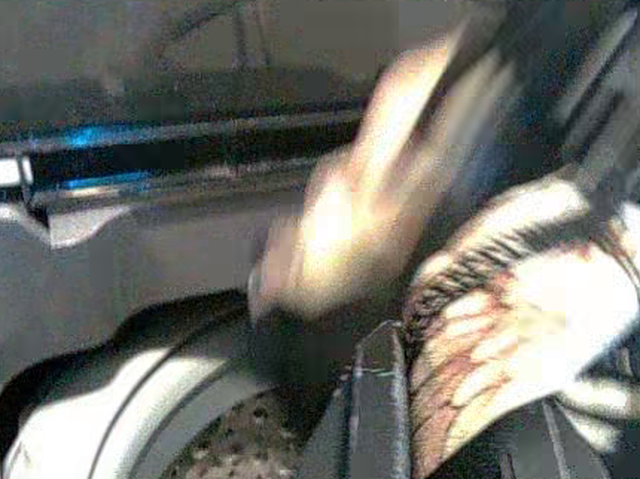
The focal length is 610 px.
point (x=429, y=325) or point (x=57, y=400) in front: Point (x=429, y=325)
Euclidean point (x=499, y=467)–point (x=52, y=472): 30.9cm
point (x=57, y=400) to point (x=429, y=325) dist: 31.0cm
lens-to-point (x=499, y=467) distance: 6.9cm
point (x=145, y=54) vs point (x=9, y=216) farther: Point (x=145, y=54)
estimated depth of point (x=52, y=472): 31.7cm
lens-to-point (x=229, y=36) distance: 32.1cm
